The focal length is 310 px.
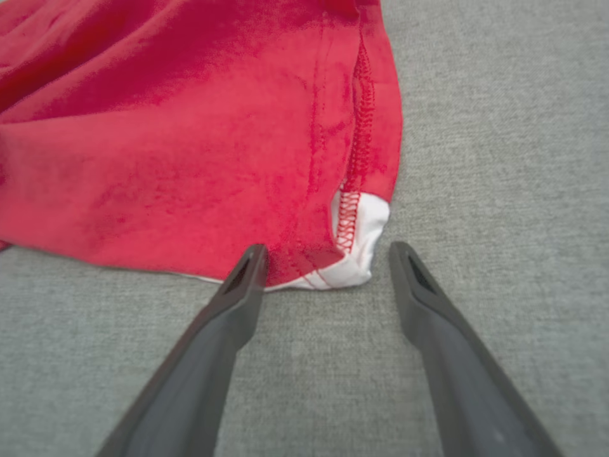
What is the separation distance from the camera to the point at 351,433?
0.083 metres

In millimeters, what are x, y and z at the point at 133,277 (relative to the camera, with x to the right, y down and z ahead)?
(-65, 18, 121)

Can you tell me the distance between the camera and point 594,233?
3.36 inches

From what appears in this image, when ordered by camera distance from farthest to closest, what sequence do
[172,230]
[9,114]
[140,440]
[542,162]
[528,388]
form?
[9,114] → [172,230] → [542,162] → [528,388] → [140,440]

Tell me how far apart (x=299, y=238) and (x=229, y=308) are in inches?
1.24

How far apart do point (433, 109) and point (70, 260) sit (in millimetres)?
160

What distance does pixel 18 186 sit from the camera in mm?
137

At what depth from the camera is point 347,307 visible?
9.5cm

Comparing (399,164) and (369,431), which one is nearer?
(369,431)

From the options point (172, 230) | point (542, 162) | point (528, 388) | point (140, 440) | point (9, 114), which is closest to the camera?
point (140, 440)

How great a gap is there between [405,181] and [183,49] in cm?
11.8

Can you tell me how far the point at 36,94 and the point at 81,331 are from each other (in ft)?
0.366

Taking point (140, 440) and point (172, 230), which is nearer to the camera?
point (140, 440)

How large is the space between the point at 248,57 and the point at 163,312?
11.4 cm

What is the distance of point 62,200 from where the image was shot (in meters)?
0.129

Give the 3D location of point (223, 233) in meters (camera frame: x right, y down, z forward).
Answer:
(-0.029, 0.002, 0.115)

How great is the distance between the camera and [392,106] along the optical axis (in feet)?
0.400

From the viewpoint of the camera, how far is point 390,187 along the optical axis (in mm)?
107

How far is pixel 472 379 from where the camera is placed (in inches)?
2.37

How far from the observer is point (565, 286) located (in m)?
0.082

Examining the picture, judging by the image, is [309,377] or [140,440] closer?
[140,440]

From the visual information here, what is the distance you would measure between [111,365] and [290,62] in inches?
5.38

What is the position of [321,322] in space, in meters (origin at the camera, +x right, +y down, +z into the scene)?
(0.005, 0.029, 0.096)
